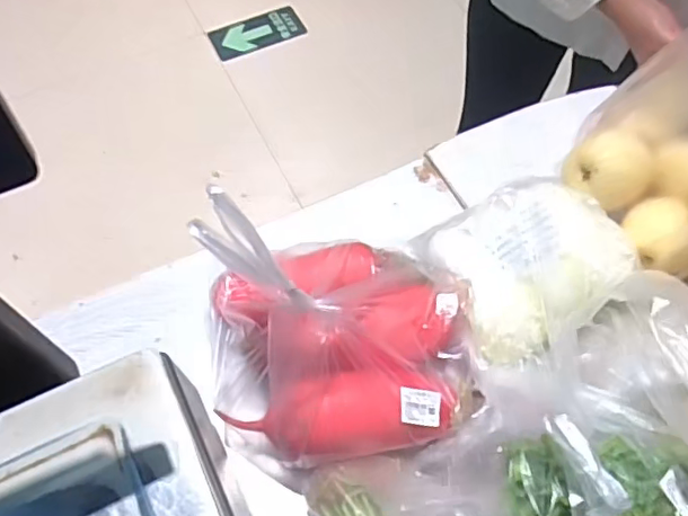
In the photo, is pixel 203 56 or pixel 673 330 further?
pixel 203 56

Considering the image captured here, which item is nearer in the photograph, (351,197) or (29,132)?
(351,197)

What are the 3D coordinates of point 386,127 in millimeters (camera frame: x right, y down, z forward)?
(117, -361, 1762)

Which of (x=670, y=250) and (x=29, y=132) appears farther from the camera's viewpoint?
(x=29, y=132)

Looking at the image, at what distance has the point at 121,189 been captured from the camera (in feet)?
5.750

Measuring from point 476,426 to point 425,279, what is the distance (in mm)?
135

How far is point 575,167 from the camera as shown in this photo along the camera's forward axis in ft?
2.142

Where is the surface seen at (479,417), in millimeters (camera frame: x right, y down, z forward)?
(116, 136, 543)

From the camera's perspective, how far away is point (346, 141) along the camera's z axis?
5.892 feet

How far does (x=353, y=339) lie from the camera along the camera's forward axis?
1.745 feet

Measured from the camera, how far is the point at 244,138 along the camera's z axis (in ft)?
6.067

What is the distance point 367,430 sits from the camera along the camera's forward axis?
538 millimetres

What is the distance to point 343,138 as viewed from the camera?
70.83 inches

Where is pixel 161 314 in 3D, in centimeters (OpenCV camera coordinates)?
(-19.1, 6.0, 66.8)

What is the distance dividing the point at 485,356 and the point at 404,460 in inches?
4.78

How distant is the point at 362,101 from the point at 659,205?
4.149ft

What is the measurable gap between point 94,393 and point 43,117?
1360 mm

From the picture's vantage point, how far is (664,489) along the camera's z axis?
464 millimetres

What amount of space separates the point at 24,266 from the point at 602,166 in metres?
1.420

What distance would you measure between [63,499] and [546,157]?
62.5 centimetres

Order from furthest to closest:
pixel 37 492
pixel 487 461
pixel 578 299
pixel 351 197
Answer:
1. pixel 351 197
2. pixel 578 299
3. pixel 487 461
4. pixel 37 492

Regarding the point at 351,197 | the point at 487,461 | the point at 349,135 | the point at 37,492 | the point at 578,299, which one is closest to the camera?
the point at 37,492

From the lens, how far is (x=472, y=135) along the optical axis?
78.4 cm
